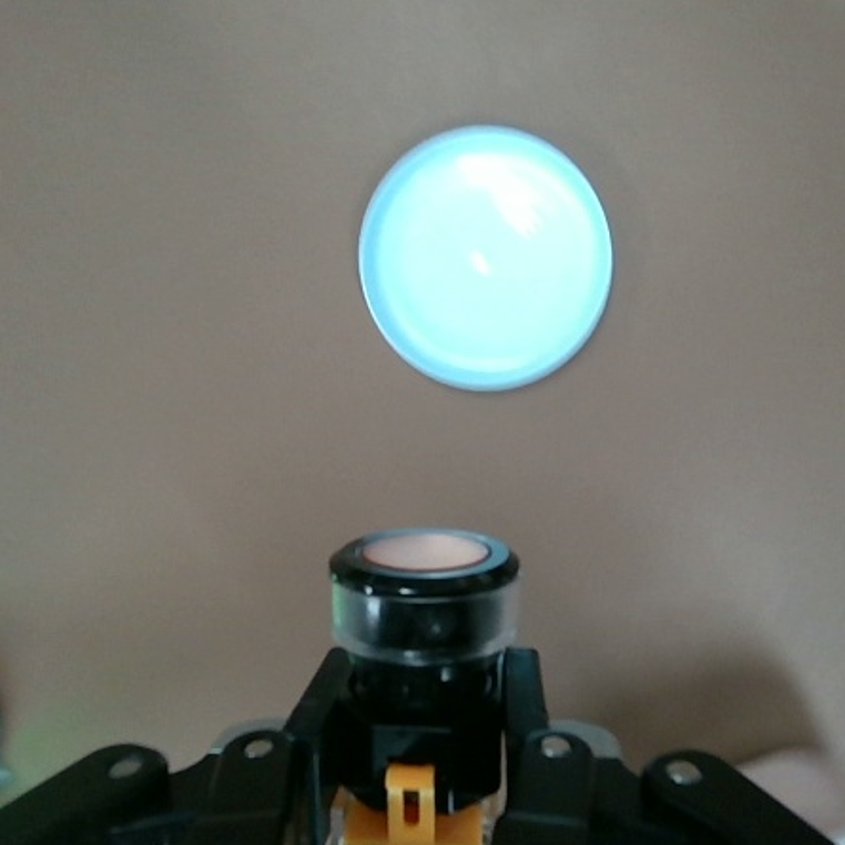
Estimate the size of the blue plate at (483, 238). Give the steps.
True size ≈ 19.1 cm
Edges: (485, 128), (485, 390)
Size in pixels = 390 - 128 = 262 px
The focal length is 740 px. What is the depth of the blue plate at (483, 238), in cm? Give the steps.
Depth = focal length × true size / size in pixels = 740 × 19.1 / 262 = 53.9 cm
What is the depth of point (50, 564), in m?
0.627
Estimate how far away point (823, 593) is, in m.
0.585
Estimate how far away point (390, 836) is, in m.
0.135
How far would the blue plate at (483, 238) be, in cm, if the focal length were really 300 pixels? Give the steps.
Depth = focal length × true size / size in pixels = 300 × 19.1 / 262 = 21.9 cm
